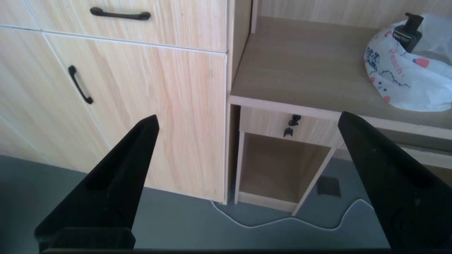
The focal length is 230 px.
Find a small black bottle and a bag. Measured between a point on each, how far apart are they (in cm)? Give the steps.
Small black bottle: at (407, 34), depth ~ 56.7 cm
Bag: at (410, 77), depth ~ 49.7 cm
Difference across the image ~ 13.2 cm
Depth difference = 56.7 - 49.7 = 7.0 cm
Total distance = sqrt(difference across the image**2 + depth difference**2) = sqrt(13.2**2 + 7.0**2) = 14.9 cm
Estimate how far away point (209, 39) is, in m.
0.45
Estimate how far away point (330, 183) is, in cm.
109.6
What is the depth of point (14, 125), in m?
0.85
